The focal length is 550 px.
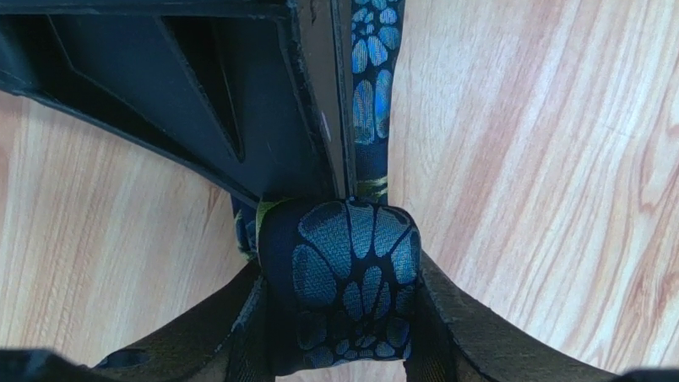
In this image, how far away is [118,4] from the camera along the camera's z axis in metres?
0.079

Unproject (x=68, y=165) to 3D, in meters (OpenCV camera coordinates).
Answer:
(-0.080, -0.008, 0.161)

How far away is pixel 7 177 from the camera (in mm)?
161

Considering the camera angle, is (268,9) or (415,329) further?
(415,329)

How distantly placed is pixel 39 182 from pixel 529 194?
14.6 cm

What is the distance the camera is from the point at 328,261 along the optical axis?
0.115 metres

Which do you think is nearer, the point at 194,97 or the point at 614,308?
the point at 194,97

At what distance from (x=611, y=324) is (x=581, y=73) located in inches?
3.09

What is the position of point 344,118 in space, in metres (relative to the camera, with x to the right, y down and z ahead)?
(0.001, -0.017, 0.126)

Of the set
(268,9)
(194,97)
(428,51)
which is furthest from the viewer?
(428,51)

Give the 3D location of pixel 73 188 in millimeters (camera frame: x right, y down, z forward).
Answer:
(-78, -1, 162)

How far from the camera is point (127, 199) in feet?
0.535

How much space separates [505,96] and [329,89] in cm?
7.3

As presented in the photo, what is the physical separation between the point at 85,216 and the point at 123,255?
0.63 inches

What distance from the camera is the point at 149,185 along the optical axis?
163 mm

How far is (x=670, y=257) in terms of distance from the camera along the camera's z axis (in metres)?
0.168

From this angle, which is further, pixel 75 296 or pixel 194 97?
pixel 75 296

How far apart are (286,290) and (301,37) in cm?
5.2

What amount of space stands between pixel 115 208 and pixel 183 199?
0.067 ft

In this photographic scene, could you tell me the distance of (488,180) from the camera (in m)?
0.164

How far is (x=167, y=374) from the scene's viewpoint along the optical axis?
0.063m

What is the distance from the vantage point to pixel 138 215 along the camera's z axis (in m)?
0.164

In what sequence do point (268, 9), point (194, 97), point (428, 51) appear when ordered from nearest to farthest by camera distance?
point (268, 9) < point (194, 97) < point (428, 51)
